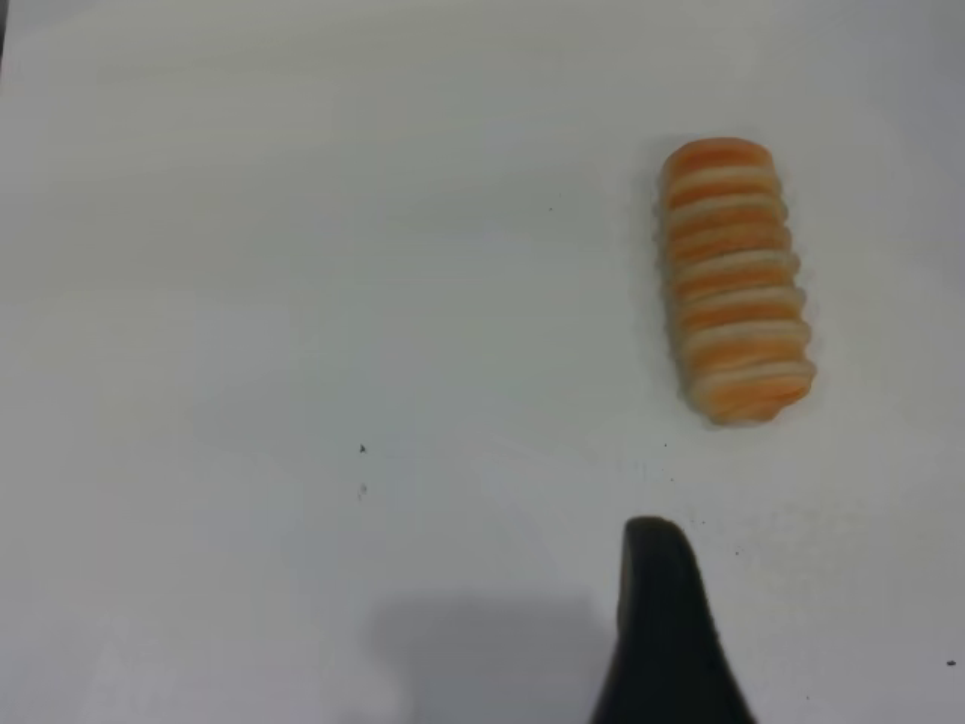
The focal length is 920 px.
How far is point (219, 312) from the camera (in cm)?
50.0
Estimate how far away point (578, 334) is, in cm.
48.6
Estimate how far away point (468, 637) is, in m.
0.446
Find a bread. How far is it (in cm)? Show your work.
Pixel: (735, 278)
Opposite edges: (715, 137), (751, 423)
Size in pixels = √((751 − 715)² + (423 − 137)²) = 288 px
Actual size ≈ 14.9 cm
Distance from the camera = focal length × actual size / size in pixels = 920 × 14.9 / 288 = 47.6 cm
